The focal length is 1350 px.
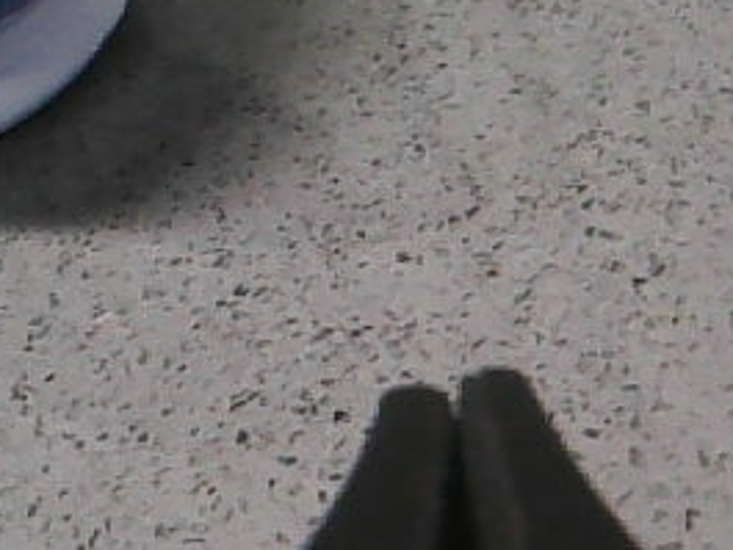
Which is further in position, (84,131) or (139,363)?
(84,131)

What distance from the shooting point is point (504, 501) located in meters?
0.09

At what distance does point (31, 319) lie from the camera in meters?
0.27

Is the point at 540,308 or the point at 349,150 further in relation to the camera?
the point at 349,150

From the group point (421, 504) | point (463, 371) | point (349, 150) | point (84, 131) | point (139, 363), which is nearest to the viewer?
point (421, 504)

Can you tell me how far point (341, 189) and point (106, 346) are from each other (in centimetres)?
5.3

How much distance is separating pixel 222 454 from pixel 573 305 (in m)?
0.07

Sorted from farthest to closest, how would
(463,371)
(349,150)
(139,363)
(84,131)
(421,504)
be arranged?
(84,131) → (349,150) → (139,363) → (463,371) → (421,504)

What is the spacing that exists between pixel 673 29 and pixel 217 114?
0.10 metres

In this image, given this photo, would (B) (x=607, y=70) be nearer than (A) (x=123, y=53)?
Yes

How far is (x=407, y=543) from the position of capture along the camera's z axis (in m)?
0.09

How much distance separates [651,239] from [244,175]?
0.292ft

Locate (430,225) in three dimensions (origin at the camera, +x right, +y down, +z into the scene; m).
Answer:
(0.012, -0.009, 0.255)

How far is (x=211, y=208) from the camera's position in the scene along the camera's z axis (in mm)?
278

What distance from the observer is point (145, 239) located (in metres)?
0.28

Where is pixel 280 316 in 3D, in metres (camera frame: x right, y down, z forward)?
(-0.016, 0.007, 0.253)

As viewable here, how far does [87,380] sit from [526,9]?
0.12 m

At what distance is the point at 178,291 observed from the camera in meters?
0.27

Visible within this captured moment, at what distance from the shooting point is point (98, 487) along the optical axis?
24.1 centimetres

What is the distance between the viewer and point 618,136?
0.835ft

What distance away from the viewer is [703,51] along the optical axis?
0.26 metres

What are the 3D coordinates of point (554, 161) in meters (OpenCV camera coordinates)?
(0.036, -0.021, 0.255)
